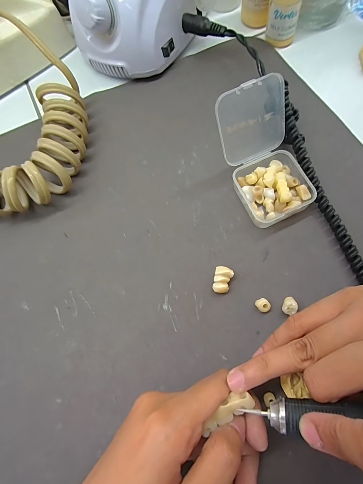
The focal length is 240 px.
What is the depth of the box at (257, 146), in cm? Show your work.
Endpoints: (242, 83), (282, 220)
Real size ≈ 11.5 cm
Size in the image = √((282 − 242)² + (220 − 83)²) = 143 px
Distance = focal length × real size / size in the image = 240 × 11.5 / 143 = 19.3 cm
